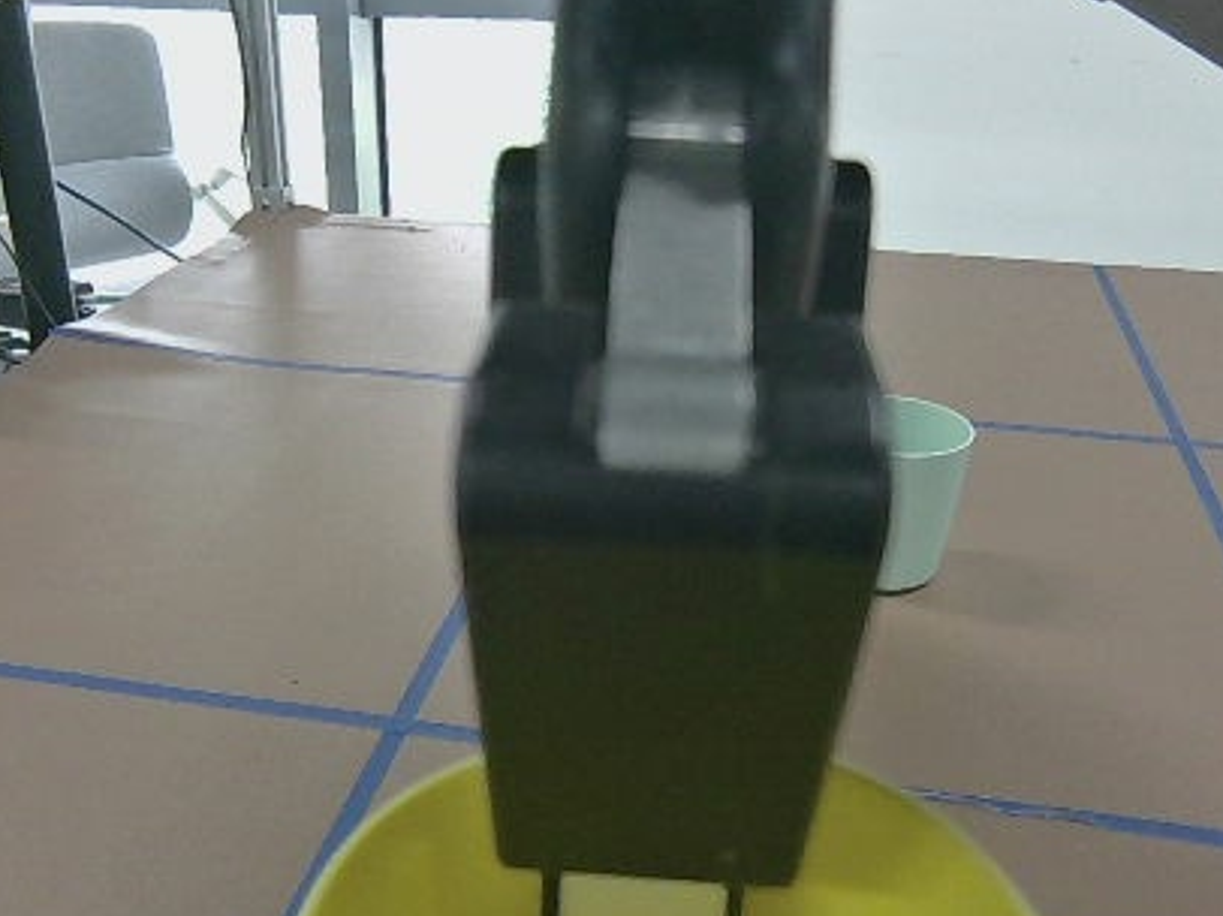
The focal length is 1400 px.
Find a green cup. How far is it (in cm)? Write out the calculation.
Position in the image: (929, 438)
Opposite edges: (923, 587), (929, 403)
Span in pixels = sqrt((929 - 923)^2 + (587 - 403)^2) = 184 px
True span: about 9.8 cm
Distance = focal length * true span / span in pixels = 1400 * 9.8 / 184 = 74.6 cm
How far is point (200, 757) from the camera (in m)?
0.596
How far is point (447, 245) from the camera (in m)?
1.286
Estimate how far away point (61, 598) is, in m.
0.713
